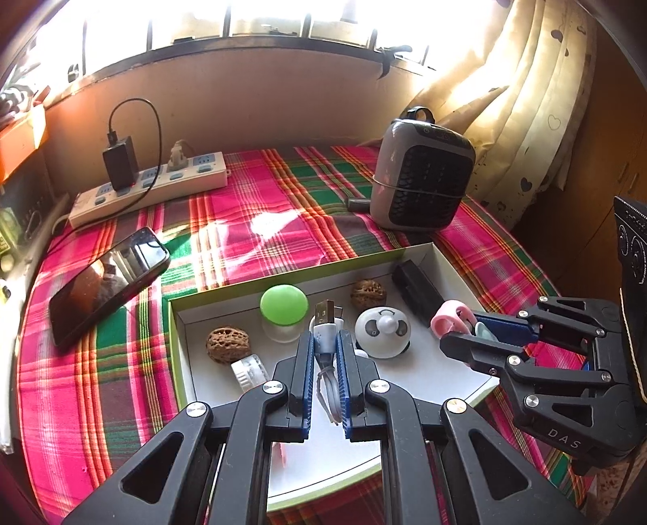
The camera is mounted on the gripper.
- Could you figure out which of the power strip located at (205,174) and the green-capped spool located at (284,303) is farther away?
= power strip
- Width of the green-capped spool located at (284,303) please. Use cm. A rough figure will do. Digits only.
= 3
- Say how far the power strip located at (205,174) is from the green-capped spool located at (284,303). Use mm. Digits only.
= 228
